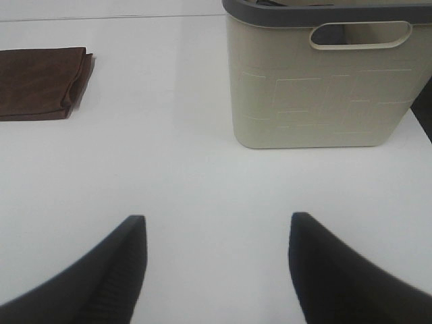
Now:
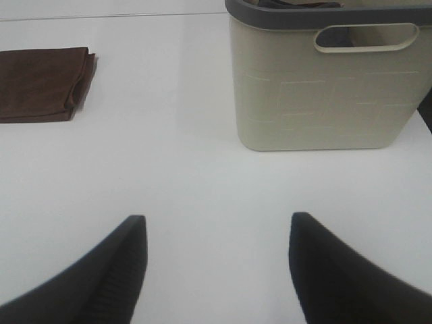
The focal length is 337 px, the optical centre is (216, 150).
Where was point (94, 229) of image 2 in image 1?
[90, 225]
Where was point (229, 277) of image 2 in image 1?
[225, 272]
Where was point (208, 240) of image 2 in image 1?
[205, 237]
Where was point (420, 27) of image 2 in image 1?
[413, 25]
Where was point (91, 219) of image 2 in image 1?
[88, 215]
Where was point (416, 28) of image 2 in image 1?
[410, 26]
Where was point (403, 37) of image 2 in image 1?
[397, 35]
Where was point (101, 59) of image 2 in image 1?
[99, 58]
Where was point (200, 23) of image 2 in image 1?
[197, 24]
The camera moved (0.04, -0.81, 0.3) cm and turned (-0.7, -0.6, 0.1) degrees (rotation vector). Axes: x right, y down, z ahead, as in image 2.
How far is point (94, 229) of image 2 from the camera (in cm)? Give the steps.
In image 1: (90, 225)
Lens distortion: small
Without the rotation = (90, 225) rotated by (0.7, 0.6, -0.1) degrees = (94, 221)
Parallax in y = 221 − 229 = -8 px, too small to triangulate
Estimated depth ≈ 39.1 cm
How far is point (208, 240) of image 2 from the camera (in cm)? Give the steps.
In image 1: (205, 237)
Lens distortion: small
Without the rotation = (205, 237) rotated by (0.7, 0.6, -0.1) degrees = (209, 233)
Parallax in y = 233 − 240 = -7 px, too small to triangulate
Estimated depth ≈ 37.8 cm
